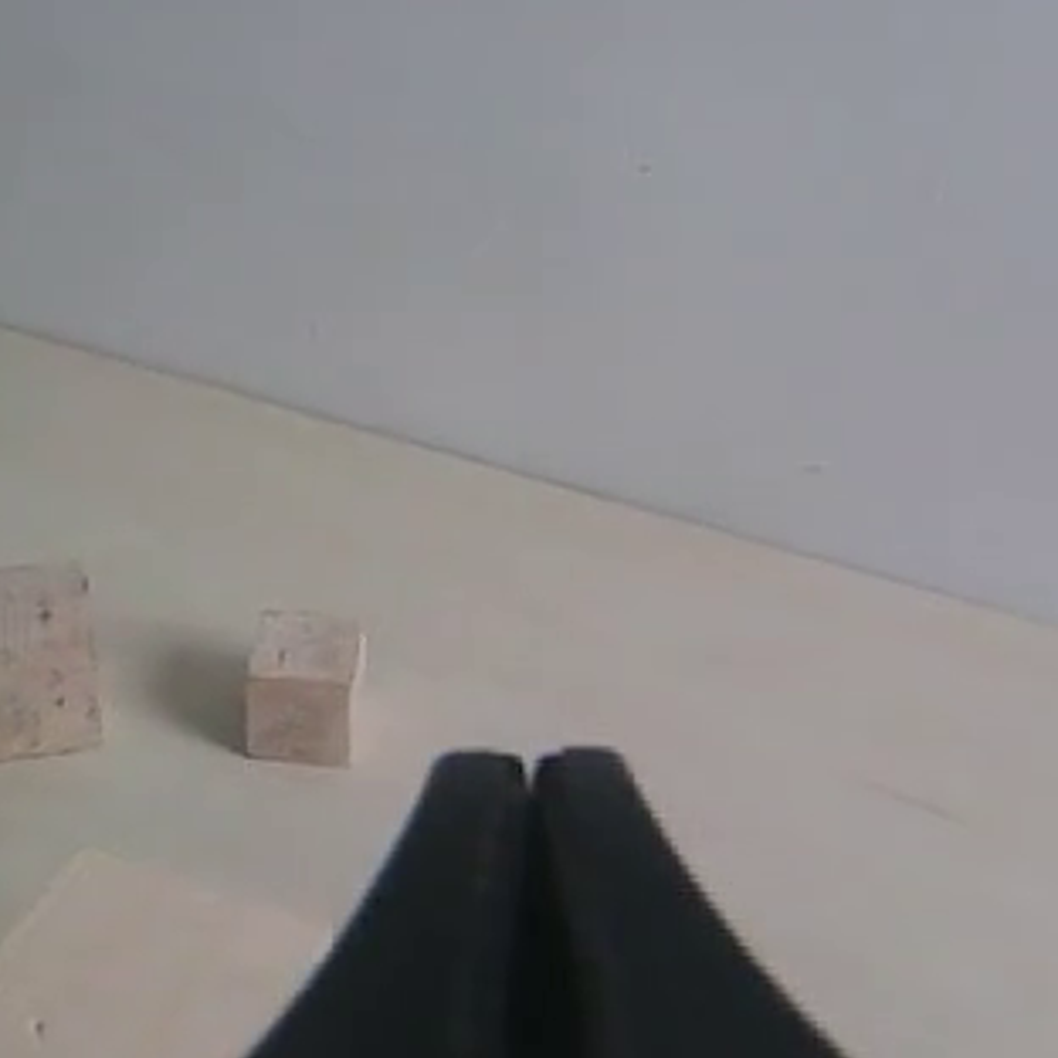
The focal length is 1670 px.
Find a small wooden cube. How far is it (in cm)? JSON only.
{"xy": [22, 625], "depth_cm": 60.0}
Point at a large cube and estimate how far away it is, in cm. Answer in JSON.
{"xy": [120, 1002], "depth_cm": 42.5}
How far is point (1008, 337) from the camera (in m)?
0.689
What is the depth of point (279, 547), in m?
0.744
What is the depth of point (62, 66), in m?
0.815
